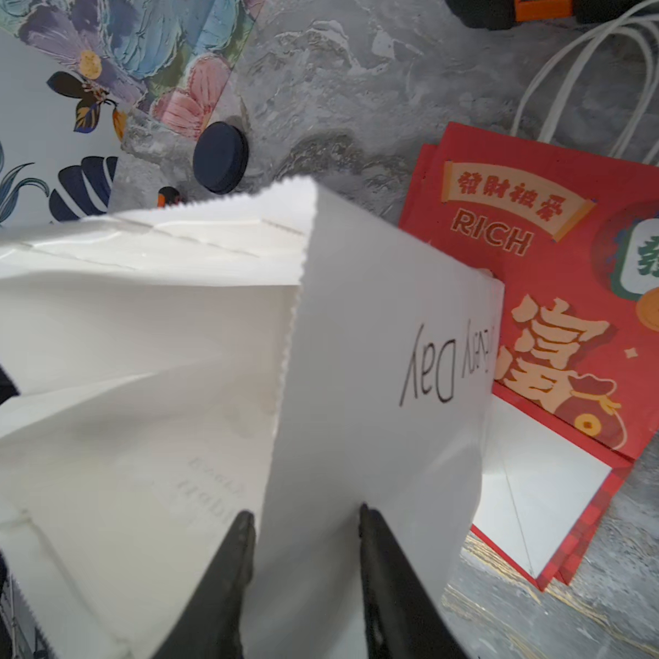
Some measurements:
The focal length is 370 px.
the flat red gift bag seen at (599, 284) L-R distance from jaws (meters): right 0.20
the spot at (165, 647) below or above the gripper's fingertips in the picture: below
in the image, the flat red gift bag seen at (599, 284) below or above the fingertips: above
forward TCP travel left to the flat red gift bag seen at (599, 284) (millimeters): 179
